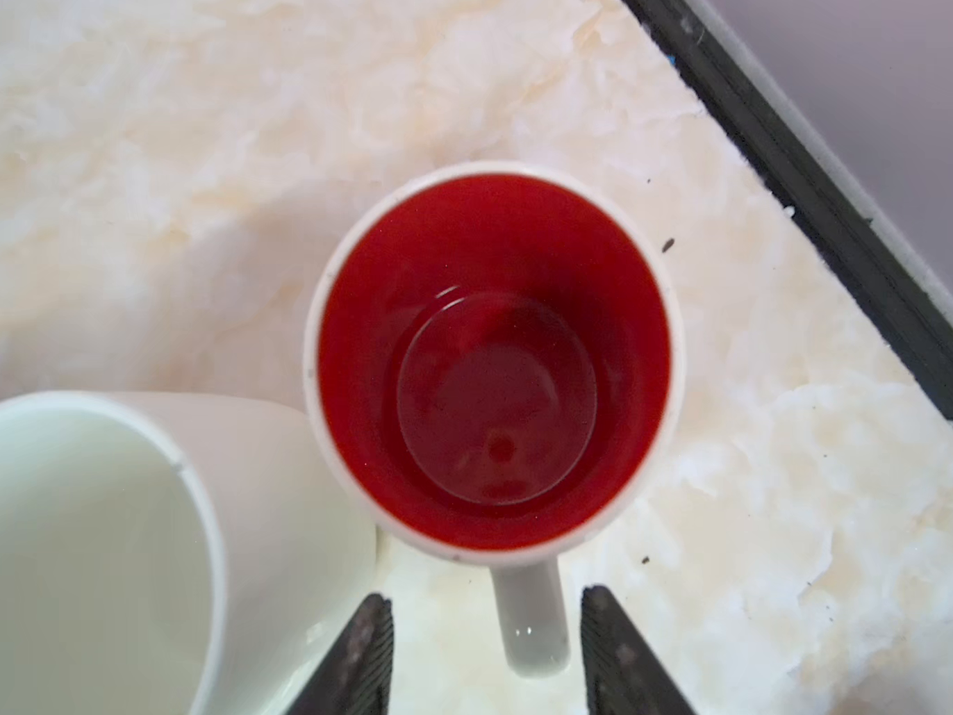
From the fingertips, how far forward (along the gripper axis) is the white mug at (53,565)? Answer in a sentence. To be level with the white mug at (53,565), the gripper must still advance 27 millimeters.
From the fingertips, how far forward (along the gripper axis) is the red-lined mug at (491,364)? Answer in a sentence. To be level with the red-lined mug at (491,364), the gripper must still advance 87 millimeters.
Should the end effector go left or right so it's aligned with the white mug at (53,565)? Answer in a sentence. The white mug at (53,565) lies to the gripper's left.
